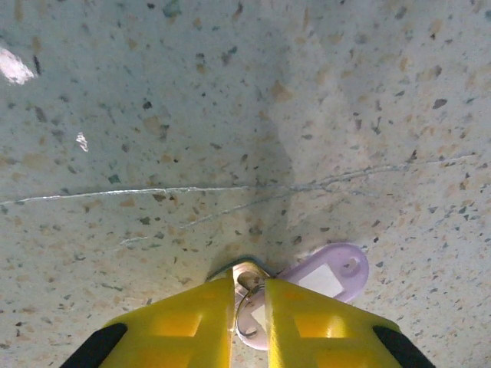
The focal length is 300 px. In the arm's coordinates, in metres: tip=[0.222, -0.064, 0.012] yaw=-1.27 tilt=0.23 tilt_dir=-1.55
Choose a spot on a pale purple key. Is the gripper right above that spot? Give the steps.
Pale purple key: pixel (326, 278)
Spot straight below the gripper: (247, 286)
Error right in the image ~ 0.025 m
Error up in the image ~ 0.001 m
Image right, in the arm's axes = (cos(yaw), sin(yaw)) = (cos(-1.27), sin(-1.27)) = (0.296, -0.955)
Image up, in the arm's axes = (-sin(yaw), cos(yaw)) = (0.955, 0.296)
Move = error right * image right + error up * image up = 0.025 * (0.296, -0.955) + 0.001 * (0.955, 0.296) = (0.008, -0.024) m
Target = tip + move = (0.222, -0.064) + (0.008, -0.024) = (0.230, -0.088) m
Distance to move = sqrt(0.008**2 + (-0.024)**2) = 0.025 m
Lined up (within 0.02 m)? 0.025 >= 0.02, so no
